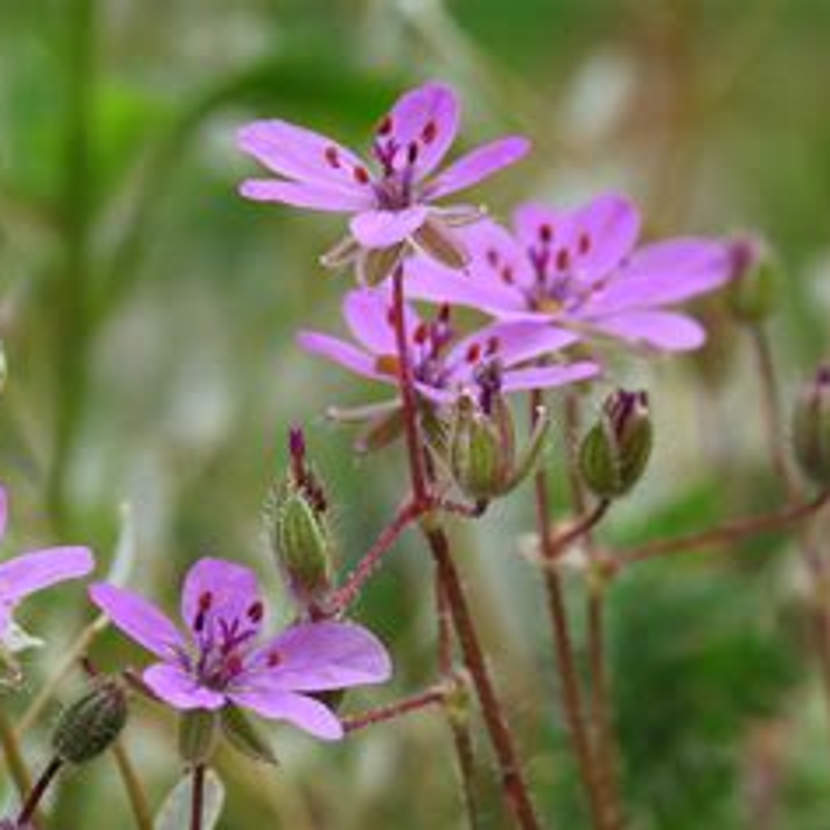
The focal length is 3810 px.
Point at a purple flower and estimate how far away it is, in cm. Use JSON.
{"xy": [579, 274], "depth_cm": 17.2}
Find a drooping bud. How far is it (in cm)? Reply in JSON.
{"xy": [302, 530], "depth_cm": 15.8}
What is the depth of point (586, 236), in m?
0.17
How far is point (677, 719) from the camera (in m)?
0.21
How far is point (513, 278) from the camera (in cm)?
17.3
